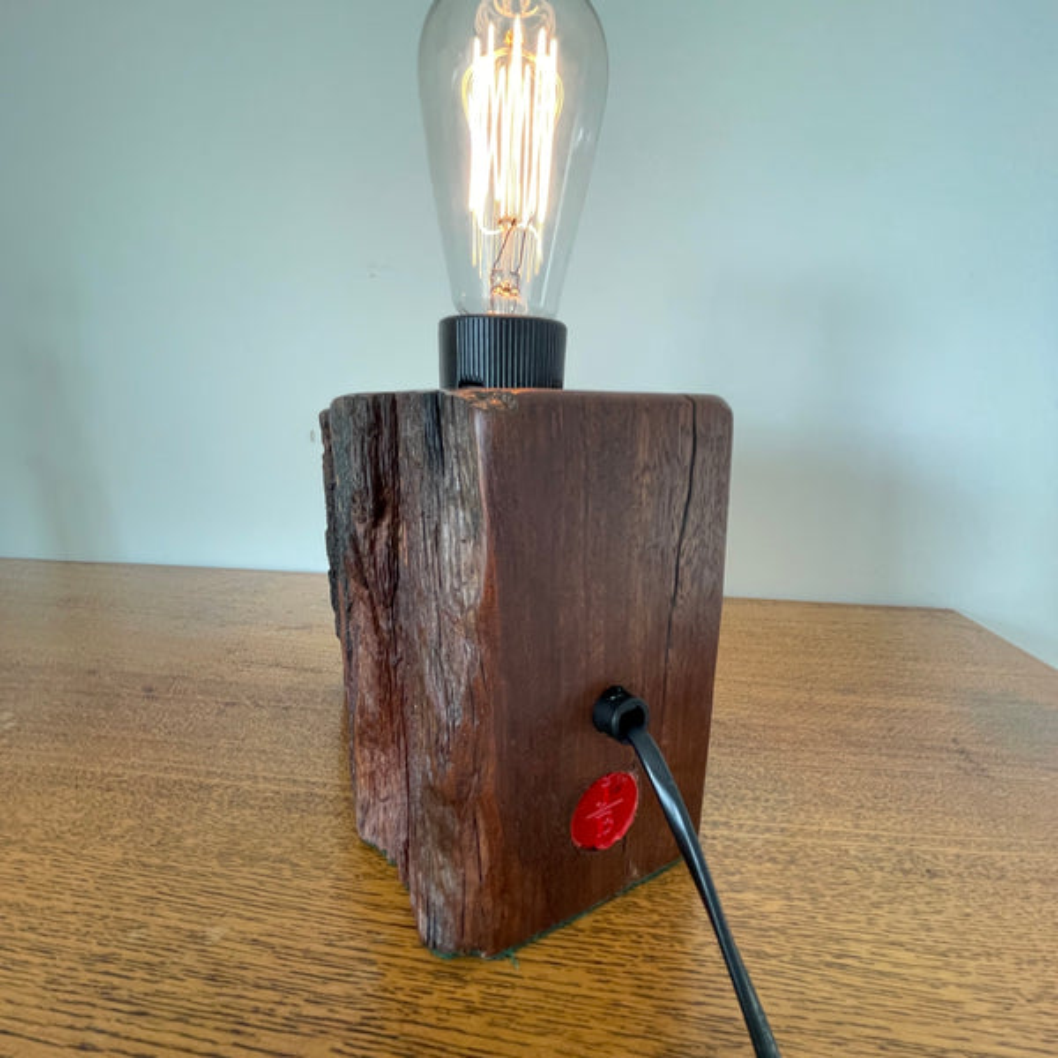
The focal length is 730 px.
Input: From the camera, how far is point (510,503)? No need to be exact.
Output: 165 mm
Input: From the camera, how far is the oval red sticker? No need to be exact.
Output: 199 mm
Input: From the camera, how far is the glowing filament? No need to be exact.
Output: 262 mm
Input: From the camera, how far is point (461,129)? No need to be exact.
Output: 268 mm
Input: From the camera, how far is the reclaimed timber block? No need to be exact.
Output: 173 mm
Input: From the camera, how far is point (468,686)? No need to be exact.
Output: 174 mm
